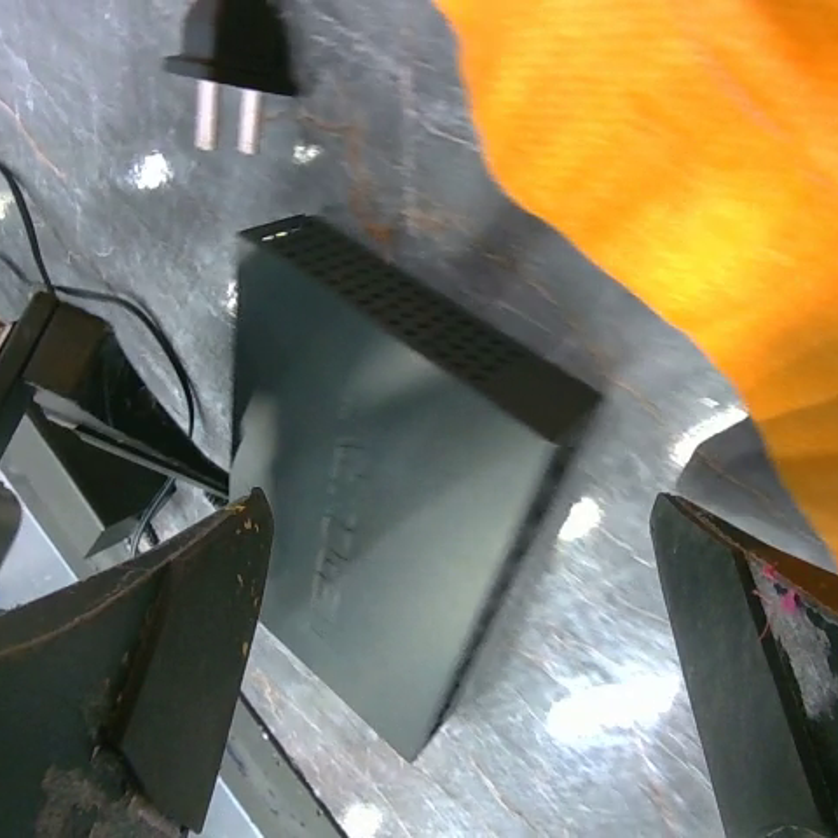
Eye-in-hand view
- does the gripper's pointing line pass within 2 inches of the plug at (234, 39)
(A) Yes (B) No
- (B) No
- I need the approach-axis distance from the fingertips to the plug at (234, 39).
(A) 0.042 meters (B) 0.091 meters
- (B) 0.091 meters
